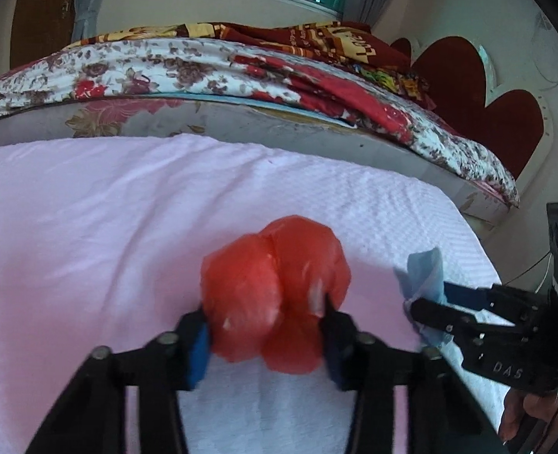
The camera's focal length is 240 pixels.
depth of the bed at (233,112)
11 in

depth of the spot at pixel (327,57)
37 in

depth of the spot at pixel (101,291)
4 in

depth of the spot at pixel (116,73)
8 in

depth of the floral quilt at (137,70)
9 in

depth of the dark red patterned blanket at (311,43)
37 in

